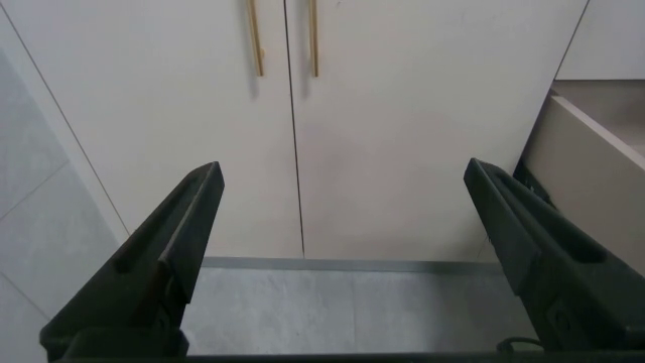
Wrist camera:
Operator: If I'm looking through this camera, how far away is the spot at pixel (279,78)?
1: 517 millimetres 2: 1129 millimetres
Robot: 1
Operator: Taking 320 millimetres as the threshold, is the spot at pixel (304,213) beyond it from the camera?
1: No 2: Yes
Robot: 2
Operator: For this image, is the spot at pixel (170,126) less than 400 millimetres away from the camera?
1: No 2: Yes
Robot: 1
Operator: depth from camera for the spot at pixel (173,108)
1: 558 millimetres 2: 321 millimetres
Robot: 1
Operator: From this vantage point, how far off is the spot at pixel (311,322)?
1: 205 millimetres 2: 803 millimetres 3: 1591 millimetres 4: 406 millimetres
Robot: 2
